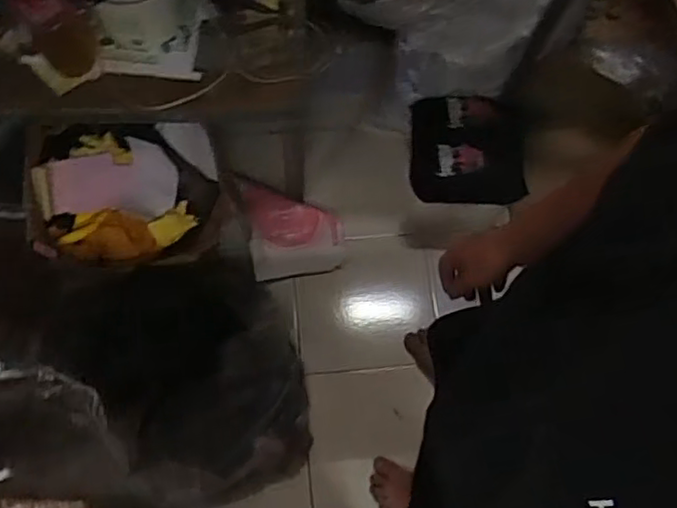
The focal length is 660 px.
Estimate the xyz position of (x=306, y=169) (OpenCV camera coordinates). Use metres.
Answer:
(-0.075, -0.198, 1.546)

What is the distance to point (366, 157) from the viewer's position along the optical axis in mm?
1566

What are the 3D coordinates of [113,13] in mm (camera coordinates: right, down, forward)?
(-390, -417, 1140)

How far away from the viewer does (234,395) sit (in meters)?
1.279

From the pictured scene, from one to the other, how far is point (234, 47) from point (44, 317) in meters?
0.647

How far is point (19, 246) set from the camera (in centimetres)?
143.3

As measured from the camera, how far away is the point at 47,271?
1.349 meters

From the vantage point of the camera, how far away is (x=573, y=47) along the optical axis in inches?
62.23

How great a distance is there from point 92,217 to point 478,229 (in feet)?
2.807

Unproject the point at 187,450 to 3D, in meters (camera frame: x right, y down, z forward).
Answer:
(-0.277, 0.361, 1.211)

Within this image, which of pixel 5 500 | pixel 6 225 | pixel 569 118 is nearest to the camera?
pixel 5 500

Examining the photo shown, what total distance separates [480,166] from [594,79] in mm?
464

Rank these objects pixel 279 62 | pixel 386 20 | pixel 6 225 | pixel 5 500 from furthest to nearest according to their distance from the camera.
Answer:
pixel 6 225
pixel 386 20
pixel 279 62
pixel 5 500

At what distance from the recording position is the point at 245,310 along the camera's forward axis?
131.3 centimetres

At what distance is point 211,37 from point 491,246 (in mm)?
657

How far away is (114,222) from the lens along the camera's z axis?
1323 millimetres

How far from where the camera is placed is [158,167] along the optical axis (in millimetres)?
1487

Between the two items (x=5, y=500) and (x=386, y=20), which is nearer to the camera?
(x=5, y=500)

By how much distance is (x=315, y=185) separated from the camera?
60.54 inches

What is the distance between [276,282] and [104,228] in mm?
378

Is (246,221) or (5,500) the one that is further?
(246,221)

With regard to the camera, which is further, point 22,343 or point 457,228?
point 457,228

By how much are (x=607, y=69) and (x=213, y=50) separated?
0.898 m
